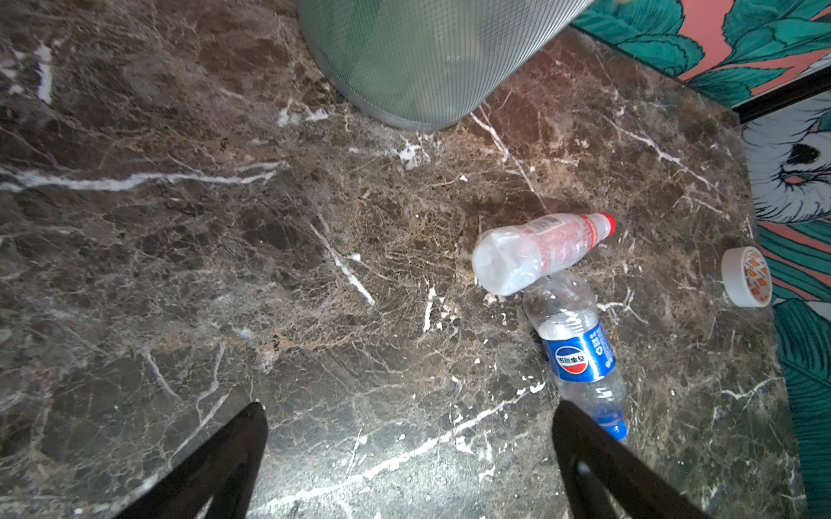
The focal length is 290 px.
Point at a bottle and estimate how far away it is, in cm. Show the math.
Pixel: (517, 253)
Opposite edges: (532, 221), (556, 271)
Apparent span = sqrt((556 - 532)^2 + (271 - 221)^2) = 55 px
Actual span ≈ 5.0 cm
Depth = focal length * actual span / apparent span = 290 * 5.0 / 55 = 26.4 cm
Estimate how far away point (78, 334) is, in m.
0.184
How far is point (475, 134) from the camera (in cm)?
32.7
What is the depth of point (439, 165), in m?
0.304
